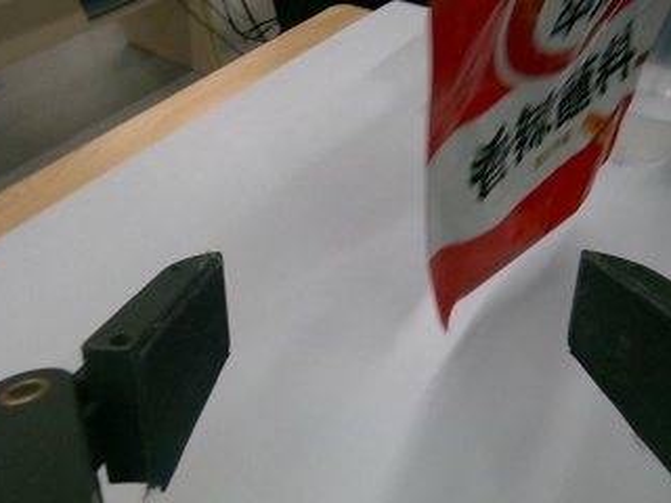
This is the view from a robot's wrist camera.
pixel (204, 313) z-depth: 8.6 centimetres.
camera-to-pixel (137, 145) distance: 46.5 centimetres.
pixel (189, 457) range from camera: 24.4 centimetres.
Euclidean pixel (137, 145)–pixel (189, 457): 33.3 centimetres.
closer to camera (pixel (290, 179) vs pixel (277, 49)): Pixel (290, 179).
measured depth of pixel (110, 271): 33.3 centimetres.
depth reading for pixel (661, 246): 31.3 centimetres.
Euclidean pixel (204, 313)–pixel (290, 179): 30.9 centimetres.
